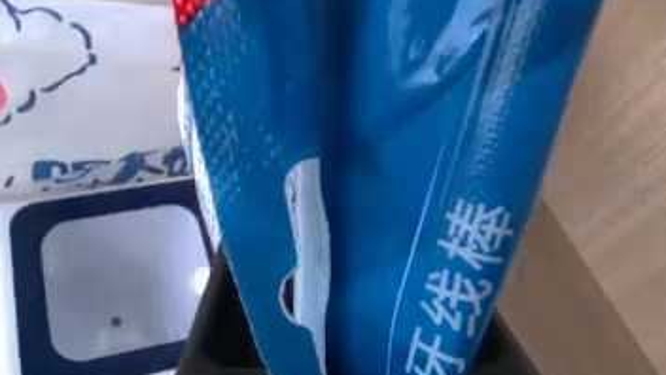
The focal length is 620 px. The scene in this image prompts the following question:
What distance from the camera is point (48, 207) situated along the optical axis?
0.814 ft

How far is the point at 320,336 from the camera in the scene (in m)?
0.068

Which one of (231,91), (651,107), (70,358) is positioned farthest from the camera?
(651,107)

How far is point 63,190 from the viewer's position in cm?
26.2

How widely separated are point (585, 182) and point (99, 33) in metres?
0.317

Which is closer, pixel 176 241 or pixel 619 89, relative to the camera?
pixel 176 241

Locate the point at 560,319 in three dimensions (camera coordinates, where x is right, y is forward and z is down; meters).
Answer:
(0.141, 0.396, 0.082)

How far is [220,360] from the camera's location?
3.30 inches

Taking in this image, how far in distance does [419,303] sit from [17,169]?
0.236 metres

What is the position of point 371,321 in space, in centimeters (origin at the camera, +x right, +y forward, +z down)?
(0.4, 6.9, 1.5)

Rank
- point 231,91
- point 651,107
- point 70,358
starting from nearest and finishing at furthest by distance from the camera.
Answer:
point 231,91, point 70,358, point 651,107

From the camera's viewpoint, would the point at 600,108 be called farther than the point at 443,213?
Yes

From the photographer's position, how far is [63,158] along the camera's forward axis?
25.5cm

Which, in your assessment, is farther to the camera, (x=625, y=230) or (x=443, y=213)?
(x=625, y=230)

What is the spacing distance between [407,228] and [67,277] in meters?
0.204

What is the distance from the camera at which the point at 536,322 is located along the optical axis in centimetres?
39.5

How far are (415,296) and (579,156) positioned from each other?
1.249ft

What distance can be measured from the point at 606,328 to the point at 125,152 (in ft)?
1.010

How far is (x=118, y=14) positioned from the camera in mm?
222

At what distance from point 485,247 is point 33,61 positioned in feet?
0.680

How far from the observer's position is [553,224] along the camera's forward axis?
435 mm

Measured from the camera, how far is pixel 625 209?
1.283ft

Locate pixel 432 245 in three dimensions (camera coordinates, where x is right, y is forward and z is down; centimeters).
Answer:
(1.0, 6.4, 0.6)
